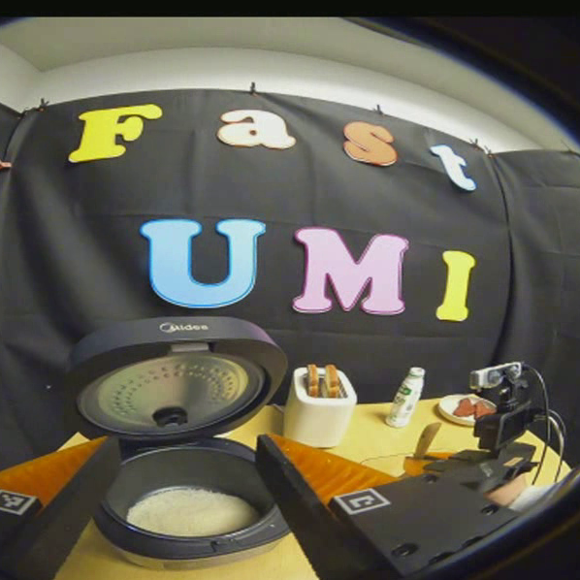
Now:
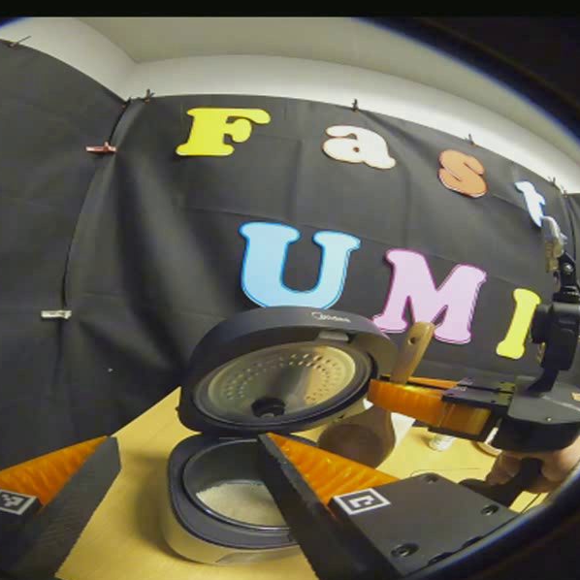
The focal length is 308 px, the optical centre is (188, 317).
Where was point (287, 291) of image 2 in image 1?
[199, 286]
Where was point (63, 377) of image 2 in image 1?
[2, 402]
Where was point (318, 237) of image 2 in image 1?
[221, 226]
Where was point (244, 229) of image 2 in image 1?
[145, 229]
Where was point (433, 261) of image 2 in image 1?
[347, 235]
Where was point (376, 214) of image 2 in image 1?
[280, 196]
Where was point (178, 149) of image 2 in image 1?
[71, 157]
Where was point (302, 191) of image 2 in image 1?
[199, 182]
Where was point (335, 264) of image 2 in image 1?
[243, 252]
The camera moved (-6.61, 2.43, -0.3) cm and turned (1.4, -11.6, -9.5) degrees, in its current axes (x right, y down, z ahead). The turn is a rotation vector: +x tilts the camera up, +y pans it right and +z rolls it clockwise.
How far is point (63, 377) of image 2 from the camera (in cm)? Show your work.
In image 1: (2, 402)
Lens distortion: too large to triangulate
Depth by eye ≈ 107.5 cm
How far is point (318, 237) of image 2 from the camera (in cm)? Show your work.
In image 1: (221, 226)
Lens distortion: too large to triangulate
Depth by eye ≈ 77.5 cm
